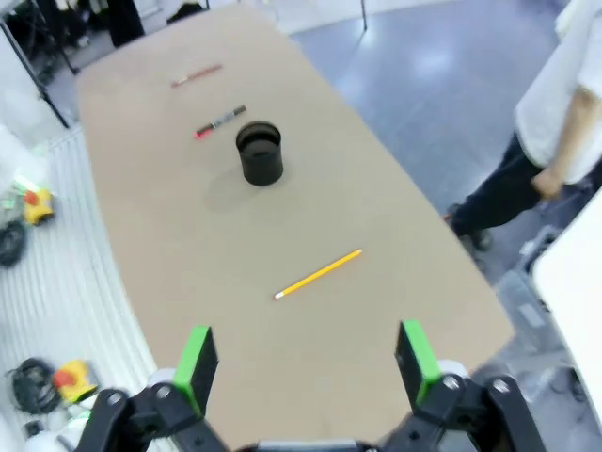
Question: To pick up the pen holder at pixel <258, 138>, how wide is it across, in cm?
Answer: 7.3 centimetres

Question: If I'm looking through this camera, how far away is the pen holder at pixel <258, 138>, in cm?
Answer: 63.1 centimetres

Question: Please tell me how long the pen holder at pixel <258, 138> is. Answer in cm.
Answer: 12.2 centimetres

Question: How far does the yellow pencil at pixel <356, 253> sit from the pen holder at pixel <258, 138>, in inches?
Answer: 11.1 inches

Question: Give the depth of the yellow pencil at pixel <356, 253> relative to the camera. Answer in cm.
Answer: 60.4 centimetres

